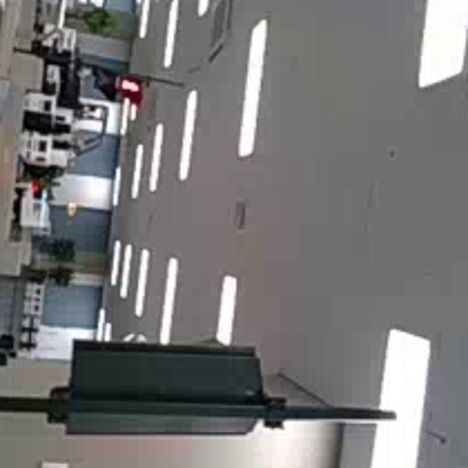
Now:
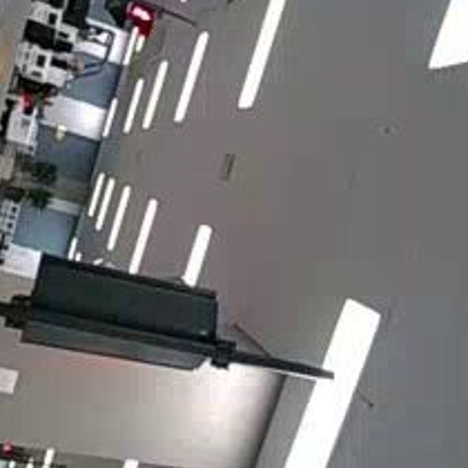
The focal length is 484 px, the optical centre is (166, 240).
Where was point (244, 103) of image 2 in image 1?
[244, 151]
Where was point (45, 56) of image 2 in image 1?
[46, 141]
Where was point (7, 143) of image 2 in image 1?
[23, 229]
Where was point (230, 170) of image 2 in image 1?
[243, 218]
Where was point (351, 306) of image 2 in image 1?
[396, 337]
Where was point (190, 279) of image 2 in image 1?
[225, 336]
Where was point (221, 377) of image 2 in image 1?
[278, 437]
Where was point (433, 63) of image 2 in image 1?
[423, 81]
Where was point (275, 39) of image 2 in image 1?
[262, 85]
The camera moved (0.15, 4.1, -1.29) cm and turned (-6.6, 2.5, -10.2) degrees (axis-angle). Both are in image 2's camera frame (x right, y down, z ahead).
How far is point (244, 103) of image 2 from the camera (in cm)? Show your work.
Match in image 1: (244, 151)
Lens distortion: small
Corrected for the turn = (244, 151) rotated by (6.6, -2.5, 10.2) degrees = (244, 107)
Disparity in y = 107 - 103 = 4 px, too small to triangulate
Estimated depth ≈ 438.4 cm
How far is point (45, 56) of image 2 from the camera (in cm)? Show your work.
Match in image 1: (46, 141)
Lens distortion: small
Corrected for the turn = (46, 141) rotated by (6.6, -2.5, 10.2) degrees = (44, 57)
Disparity in x = 44 - 45 = -1 px, too small to triangulate
Estimated depth ≈ 831.9 cm
